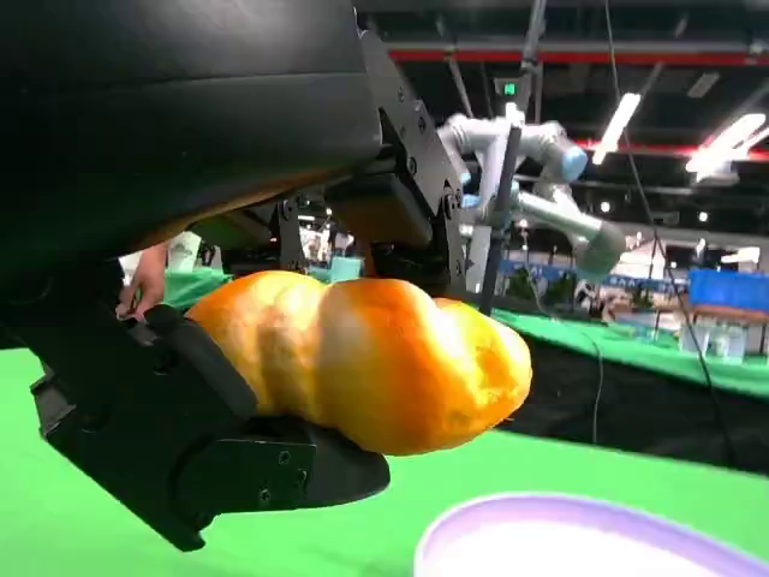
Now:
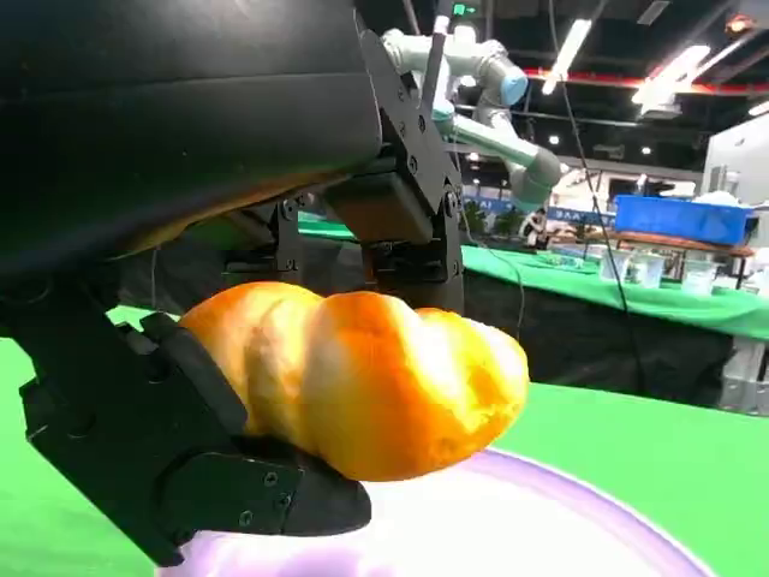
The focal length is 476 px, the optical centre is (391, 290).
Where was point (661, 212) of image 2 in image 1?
[739, 286]
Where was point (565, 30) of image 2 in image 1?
[614, 104]
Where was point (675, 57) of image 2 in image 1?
[729, 125]
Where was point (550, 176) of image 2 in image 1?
[615, 248]
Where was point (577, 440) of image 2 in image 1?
[695, 515]
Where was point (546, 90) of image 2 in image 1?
[596, 160]
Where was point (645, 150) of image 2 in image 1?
[702, 217]
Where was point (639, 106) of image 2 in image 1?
[694, 174]
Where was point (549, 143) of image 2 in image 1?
[601, 210]
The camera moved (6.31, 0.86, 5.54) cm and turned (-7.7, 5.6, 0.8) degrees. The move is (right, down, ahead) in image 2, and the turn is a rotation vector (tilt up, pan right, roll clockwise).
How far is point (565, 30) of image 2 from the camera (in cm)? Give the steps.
In image 1: (614, 104)
Lens distortion: small
Corrected for the turn = (614, 104) rotated by (7.7, -5.6, -0.8) degrees = (569, 32)
Shift in x = 569 - 565 = 4 px, too small to triangulate
Estimated depth ~ 541.9 cm
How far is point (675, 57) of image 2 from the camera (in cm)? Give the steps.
In image 1: (729, 125)
Lens distortion: small
Corrected for the turn = (729, 125) rotated by (7.7, -5.6, -0.8) degrees = (677, 58)
Shift in x = 677 - 675 = 2 px, too small to triangulate
Estimated depth ~ 523.7 cm
